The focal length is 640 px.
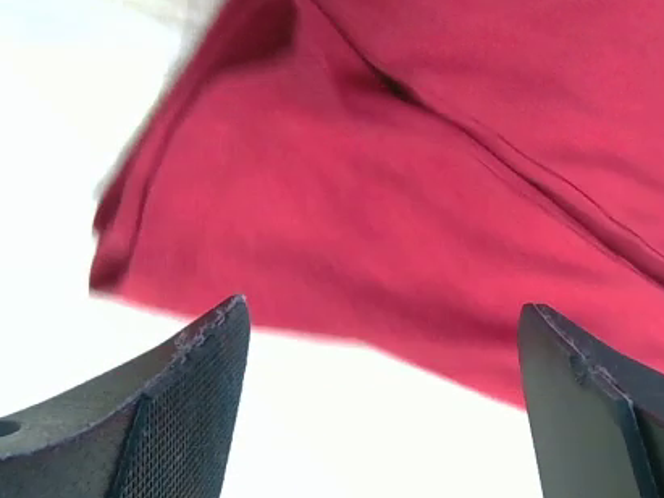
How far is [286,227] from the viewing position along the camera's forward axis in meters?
0.23

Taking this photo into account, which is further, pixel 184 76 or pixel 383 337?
pixel 383 337

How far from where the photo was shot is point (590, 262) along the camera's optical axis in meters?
0.29

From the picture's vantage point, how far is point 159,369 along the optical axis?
10.2 centimetres

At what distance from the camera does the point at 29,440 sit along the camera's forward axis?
7.4 centimetres

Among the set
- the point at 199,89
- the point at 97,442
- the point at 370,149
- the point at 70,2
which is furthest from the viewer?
the point at 370,149

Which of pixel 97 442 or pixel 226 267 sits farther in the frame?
pixel 226 267

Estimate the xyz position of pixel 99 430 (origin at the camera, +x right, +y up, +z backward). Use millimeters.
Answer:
(-27, -21, -78)

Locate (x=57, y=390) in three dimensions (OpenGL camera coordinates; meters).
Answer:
(-0.101, -0.052, -0.246)

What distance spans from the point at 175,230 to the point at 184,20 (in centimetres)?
6.9

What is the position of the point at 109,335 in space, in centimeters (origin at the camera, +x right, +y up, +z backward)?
(-8.0, -3.1, -23.9)

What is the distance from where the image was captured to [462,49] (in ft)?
0.69

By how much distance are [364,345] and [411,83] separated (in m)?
0.12

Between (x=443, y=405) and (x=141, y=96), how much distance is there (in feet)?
0.69

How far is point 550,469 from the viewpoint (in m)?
0.12

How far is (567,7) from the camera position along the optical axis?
21.4 cm

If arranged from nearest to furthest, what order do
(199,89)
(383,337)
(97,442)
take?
1. (97,442)
2. (199,89)
3. (383,337)

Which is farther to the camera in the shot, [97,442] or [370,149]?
[370,149]

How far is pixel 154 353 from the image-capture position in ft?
0.36

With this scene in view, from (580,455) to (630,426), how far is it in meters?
0.02

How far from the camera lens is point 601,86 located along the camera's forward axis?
0.775 feet

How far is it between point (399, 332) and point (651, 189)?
13.2 centimetres

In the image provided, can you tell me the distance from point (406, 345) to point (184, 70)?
0.505ft
